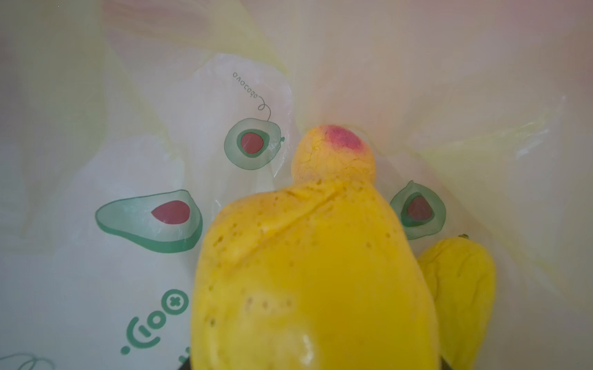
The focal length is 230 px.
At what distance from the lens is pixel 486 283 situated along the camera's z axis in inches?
6.12

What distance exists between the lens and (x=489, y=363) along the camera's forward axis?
14.8 cm

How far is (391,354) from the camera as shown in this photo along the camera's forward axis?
5.8cm

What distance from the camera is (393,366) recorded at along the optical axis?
5.7cm

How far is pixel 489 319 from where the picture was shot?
154 mm

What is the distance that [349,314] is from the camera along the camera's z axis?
0.199ft

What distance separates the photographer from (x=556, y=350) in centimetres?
14.5

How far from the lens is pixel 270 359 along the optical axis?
5.7 cm
